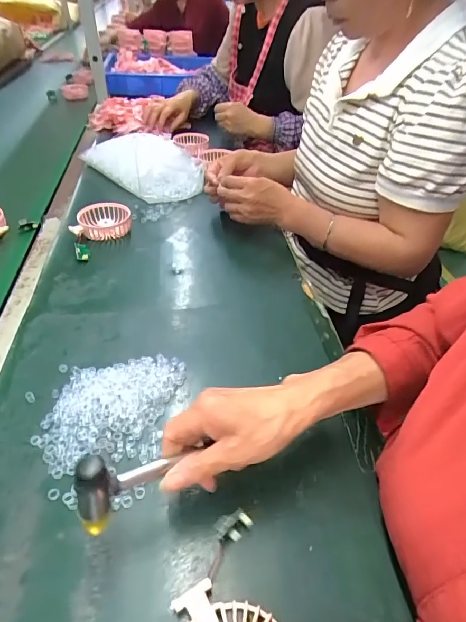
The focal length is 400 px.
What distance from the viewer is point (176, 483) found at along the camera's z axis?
0.31m

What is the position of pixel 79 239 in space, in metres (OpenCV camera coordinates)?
(-0.251, -0.117, 0.653)

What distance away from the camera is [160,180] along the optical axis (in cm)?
80.8

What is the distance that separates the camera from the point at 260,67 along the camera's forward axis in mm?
1077

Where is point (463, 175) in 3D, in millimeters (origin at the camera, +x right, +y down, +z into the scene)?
(311, -183, 539)

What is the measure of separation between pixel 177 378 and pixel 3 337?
0.777ft

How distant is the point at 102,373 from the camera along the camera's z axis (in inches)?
17.76

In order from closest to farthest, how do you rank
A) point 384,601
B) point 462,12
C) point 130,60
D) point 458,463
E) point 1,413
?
point 458,463 < point 384,601 < point 1,413 < point 462,12 < point 130,60

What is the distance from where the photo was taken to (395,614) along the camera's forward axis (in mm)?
301

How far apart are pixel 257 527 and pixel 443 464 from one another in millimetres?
162

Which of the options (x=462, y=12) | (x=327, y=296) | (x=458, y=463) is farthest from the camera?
(x=327, y=296)

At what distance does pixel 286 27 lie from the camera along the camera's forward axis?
3.203ft

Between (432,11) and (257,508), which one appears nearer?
(257,508)

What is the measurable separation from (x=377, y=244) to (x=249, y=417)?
1.383ft

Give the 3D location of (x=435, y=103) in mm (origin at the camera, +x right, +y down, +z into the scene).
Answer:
(256, -262, 506)

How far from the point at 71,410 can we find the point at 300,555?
261mm

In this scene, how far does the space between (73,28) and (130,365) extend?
2.63m

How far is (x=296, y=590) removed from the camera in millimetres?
313

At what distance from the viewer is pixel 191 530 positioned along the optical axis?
34.2cm

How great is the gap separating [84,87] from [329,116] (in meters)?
1.11

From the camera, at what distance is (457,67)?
49.4 cm

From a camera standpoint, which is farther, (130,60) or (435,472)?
(130,60)
